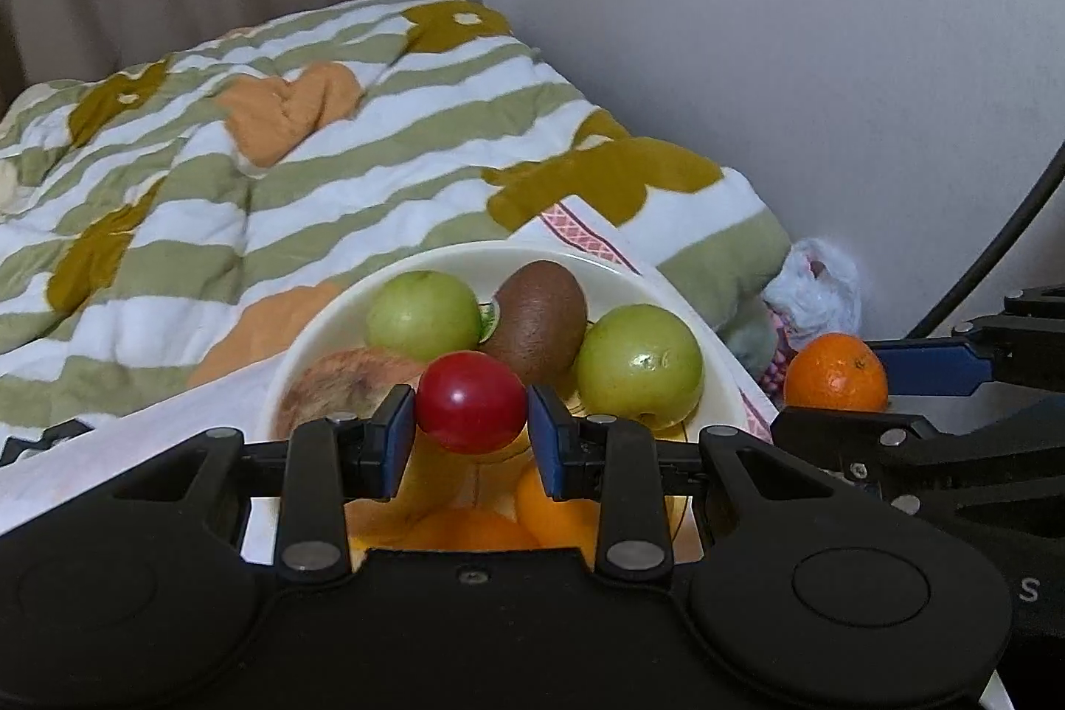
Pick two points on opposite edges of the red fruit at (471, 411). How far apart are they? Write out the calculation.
Real span ≈ 2.9 cm
Edge pixels: (471, 351), (471, 455)
Span in pixels = 455 - 351 = 104 px
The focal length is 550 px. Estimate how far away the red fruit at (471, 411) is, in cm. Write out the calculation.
Distance from the camera = focal length * real span / span in pixels = 550 * 2.9 / 104 = 15.3 cm
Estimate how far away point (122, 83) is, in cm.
89.0
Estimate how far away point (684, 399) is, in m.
0.208
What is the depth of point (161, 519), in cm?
6.3
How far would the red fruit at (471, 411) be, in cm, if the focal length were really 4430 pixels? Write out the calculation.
Distance from the camera = focal length * real span / span in pixels = 4430 * 2.9 / 104 = 123.5 cm
